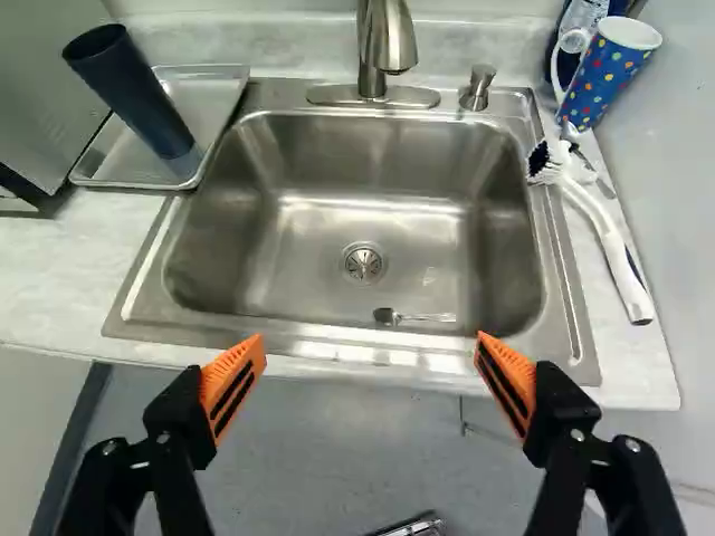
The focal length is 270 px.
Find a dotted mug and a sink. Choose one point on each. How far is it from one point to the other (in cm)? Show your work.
Dotted mug: at (608, 77), depth ≈ 37.6 cm
Sink: at (324, 228), depth ≈ 65.3 cm
Gap in the image plane ≈ 48.8 cm
Depth gap = 65.3 − 37.6 = 27.7 cm
Straight-line distance = √(gap in the image plane² + depth gap²) = √(48.8² + 27.7²) = 56.1 cm
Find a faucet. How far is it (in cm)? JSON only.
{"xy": [384, 50], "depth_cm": 27.4}
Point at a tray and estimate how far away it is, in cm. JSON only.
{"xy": [98, 163], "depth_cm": 46.5}
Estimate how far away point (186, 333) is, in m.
0.345
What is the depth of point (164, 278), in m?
0.376
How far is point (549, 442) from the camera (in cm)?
11.0
